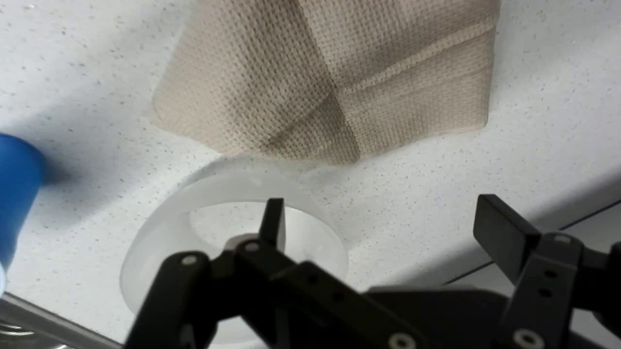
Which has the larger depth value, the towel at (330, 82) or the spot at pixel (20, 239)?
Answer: the spot at pixel (20, 239)
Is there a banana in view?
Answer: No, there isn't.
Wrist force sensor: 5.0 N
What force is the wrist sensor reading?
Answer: The wrist force sensor reads 5.0 N.
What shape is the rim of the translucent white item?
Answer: Its rim is round.
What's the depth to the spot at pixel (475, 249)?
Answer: ~51.8 centimetres
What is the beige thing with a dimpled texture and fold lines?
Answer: It looks like a folded napkin or paper towel.
